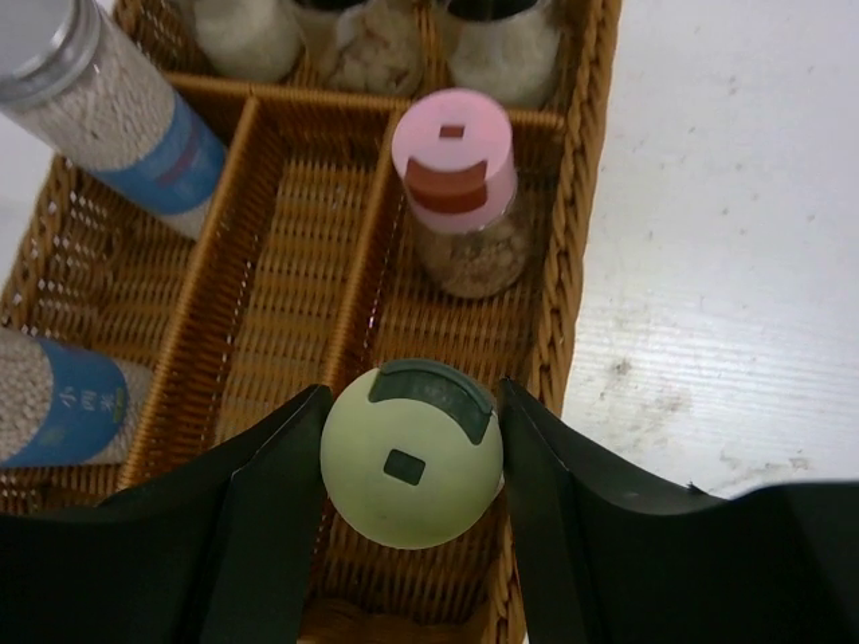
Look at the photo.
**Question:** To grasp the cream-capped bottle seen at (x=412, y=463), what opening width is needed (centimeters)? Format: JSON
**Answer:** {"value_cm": 4.2}

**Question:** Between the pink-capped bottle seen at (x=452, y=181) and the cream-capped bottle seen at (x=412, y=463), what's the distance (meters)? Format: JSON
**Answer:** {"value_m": 0.116}

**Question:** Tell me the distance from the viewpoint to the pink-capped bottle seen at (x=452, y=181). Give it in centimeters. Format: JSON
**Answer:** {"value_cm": 19.6}

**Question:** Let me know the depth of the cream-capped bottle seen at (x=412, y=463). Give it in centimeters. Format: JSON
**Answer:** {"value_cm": 11.8}

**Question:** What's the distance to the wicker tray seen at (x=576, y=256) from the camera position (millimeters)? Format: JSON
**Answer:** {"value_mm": 239}

